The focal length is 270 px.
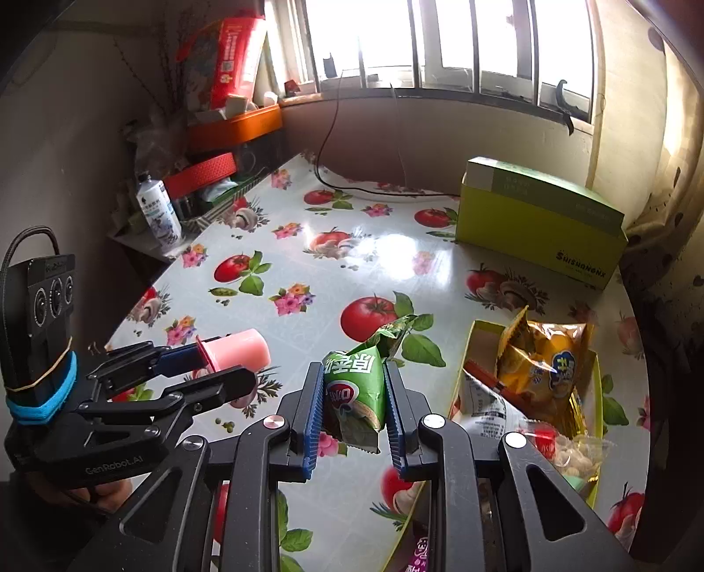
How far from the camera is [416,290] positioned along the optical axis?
33.1 centimetres

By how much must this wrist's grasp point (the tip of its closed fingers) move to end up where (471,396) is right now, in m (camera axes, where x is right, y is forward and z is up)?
(0.086, 0.045, -0.034)

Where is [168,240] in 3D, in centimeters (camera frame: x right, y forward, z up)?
(-40.4, 48.9, 12.9)

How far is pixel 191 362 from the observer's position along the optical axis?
161 mm

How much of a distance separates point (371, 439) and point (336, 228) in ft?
1.307

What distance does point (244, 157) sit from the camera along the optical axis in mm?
628

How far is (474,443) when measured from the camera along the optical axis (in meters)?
0.069

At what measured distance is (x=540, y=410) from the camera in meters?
0.170

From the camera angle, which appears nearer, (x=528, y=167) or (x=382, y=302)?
(x=382, y=302)

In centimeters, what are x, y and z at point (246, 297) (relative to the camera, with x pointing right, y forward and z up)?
(-14.5, 35.5, 0.3)

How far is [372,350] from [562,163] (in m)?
0.643

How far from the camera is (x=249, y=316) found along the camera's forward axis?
1.081 feet

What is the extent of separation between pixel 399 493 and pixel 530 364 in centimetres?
14.9

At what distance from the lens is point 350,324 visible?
12.03 inches

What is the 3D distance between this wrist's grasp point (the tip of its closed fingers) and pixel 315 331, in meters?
0.178

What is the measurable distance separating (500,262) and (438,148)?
0.374 metres

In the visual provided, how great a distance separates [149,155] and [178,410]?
32.55 inches

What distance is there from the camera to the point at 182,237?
1.697 ft

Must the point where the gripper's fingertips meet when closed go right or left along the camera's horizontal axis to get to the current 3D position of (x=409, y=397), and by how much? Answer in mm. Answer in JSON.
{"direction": "right", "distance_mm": 21}

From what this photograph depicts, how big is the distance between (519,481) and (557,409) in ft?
0.604

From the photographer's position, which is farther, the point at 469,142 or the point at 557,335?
the point at 469,142

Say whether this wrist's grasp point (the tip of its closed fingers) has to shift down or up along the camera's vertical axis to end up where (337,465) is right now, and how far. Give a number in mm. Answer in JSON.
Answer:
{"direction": "down", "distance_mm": 104}

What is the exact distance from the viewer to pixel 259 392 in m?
0.254

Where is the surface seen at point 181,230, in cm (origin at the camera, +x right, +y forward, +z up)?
(-38.6, 51.4, 15.6)

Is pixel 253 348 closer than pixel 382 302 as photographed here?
Yes

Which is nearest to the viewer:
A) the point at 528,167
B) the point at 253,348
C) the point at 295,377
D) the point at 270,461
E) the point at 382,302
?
the point at 270,461

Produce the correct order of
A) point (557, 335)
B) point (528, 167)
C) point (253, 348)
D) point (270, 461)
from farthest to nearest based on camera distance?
point (528, 167) > point (557, 335) > point (253, 348) > point (270, 461)
